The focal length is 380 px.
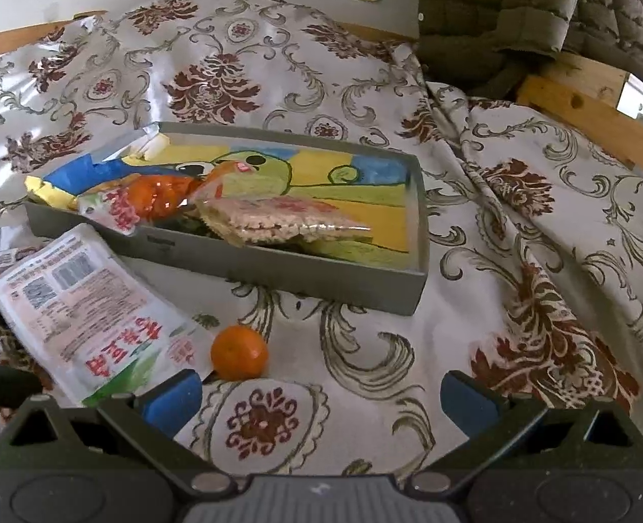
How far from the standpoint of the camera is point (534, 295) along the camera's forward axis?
0.26 metres

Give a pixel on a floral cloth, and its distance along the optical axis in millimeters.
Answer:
[544, 285], 250 millimeters

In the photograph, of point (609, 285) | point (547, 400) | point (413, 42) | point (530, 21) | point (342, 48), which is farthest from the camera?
point (413, 42)

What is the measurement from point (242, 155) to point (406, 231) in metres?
0.23

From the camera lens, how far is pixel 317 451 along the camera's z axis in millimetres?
174

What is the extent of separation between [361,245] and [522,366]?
0.16 m

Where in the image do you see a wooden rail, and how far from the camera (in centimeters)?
(620, 117), 36.4 centimeters

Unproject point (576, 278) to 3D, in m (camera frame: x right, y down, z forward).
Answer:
(0.218, 0.011, 0.267)

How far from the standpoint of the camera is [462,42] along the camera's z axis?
656 mm

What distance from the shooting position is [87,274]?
23.3 centimetres

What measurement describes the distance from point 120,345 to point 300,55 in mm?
594

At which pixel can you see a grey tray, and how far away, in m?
(316, 275), 0.239 m

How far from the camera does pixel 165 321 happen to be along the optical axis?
228mm

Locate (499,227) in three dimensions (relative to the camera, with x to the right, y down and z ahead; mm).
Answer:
(179, -36, 349)

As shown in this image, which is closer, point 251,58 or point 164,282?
point 164,282

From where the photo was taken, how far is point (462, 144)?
1.607 ft

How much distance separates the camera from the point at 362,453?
0.578 feet

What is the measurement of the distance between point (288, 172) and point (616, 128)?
17.70 inches

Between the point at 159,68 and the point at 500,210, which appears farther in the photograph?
the point at 159,68

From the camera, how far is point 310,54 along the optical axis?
2.004 feet

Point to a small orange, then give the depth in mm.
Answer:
[240,352], 203 mm
